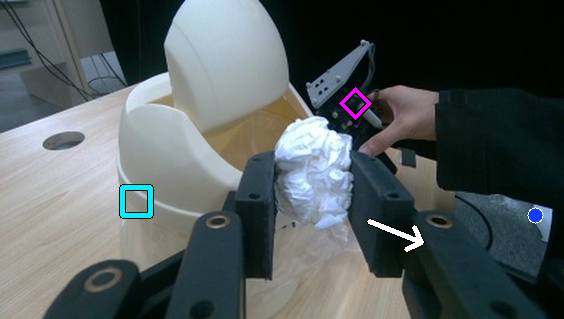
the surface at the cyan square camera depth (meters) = 0.152
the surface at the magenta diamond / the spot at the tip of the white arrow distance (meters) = 0.249
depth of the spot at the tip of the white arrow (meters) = 0.064
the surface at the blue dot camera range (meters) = 1.245
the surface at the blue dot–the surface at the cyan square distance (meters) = 1.623
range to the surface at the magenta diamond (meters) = 0.297
